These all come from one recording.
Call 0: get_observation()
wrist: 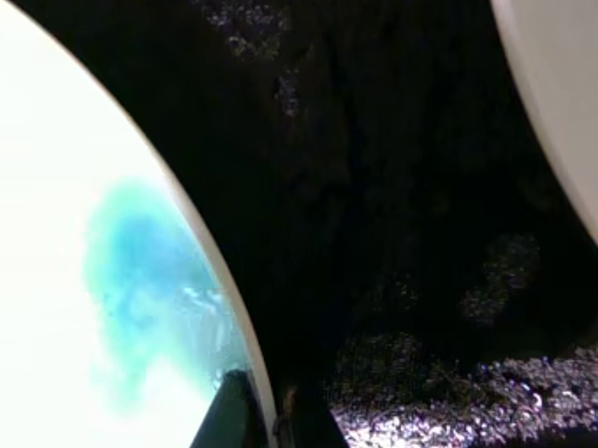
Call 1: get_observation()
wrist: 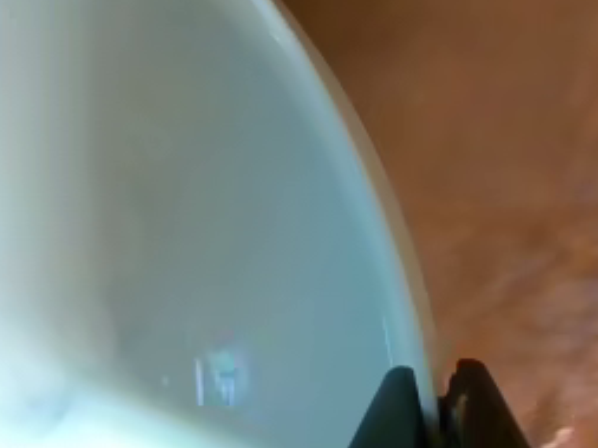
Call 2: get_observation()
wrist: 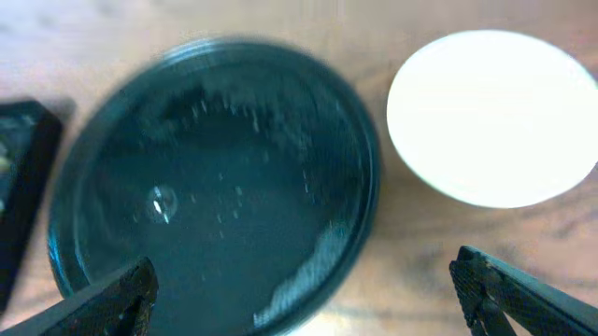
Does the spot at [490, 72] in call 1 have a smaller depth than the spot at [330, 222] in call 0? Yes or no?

No

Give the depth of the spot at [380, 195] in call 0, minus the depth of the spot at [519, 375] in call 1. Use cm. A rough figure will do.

-13 cm

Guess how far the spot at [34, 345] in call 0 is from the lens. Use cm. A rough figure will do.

10 cm

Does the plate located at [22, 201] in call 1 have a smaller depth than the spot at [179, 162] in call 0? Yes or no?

No

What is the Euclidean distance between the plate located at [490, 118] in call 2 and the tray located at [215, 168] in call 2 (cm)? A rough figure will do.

30 cm

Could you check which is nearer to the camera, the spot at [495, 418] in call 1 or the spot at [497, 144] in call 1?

The spot at [495, 418] in call 1

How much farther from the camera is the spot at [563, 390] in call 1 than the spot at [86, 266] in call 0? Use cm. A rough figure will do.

12 cm

